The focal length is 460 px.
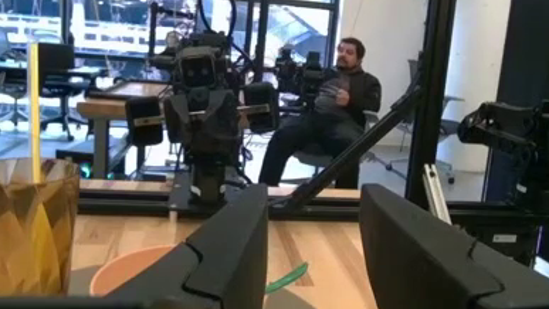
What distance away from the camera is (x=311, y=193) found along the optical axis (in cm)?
78.0

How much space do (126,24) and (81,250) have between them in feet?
13.274

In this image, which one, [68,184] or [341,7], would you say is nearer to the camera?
[68,184]

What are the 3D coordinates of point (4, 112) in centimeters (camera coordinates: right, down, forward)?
(-239.1, -37.2, 403.7)

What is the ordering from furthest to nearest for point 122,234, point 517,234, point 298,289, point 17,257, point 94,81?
point 94,81
point 517,234
point 122,234
point 298,289
point 17,257

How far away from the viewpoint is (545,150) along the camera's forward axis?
31.65 inches

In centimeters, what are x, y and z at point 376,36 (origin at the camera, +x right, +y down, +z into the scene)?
(92.7, -107.8, 411.9)

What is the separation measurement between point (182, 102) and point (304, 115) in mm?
2358

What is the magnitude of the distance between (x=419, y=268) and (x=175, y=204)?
69.2 centimetres

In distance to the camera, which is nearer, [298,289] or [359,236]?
[298,289]

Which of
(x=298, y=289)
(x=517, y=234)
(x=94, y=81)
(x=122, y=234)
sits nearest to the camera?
(x=298, y=289)

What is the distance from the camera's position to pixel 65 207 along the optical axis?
1.330 feet

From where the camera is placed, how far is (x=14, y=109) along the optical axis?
4.064m

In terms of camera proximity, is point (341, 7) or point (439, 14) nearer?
point (439, 14)

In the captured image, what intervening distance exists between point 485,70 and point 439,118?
129.90 inches

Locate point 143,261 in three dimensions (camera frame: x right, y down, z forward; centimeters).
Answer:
(-12.6, 10.3, 44.8)

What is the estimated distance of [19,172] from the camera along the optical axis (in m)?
0.402

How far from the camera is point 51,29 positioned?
418.8 centimetres

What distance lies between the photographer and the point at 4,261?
37.5 cm

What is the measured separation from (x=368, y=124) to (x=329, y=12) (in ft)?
5.361

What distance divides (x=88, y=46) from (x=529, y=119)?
4188 mm

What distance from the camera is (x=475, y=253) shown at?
0.071m

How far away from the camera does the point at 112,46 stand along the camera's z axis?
14.002ft
